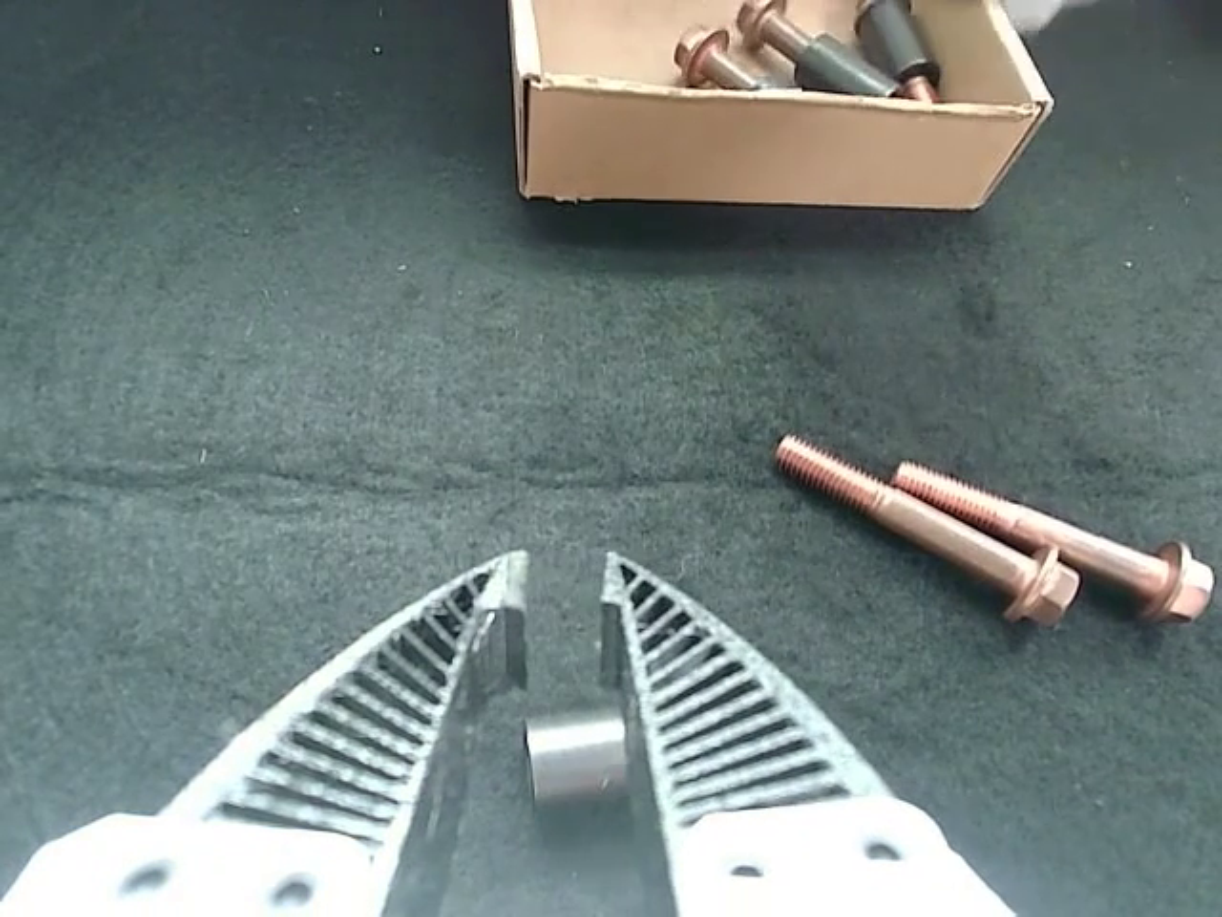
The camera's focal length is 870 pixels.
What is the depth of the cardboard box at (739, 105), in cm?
24.5
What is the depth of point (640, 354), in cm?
22.9
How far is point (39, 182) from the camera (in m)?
0.233
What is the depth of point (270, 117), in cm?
25.8
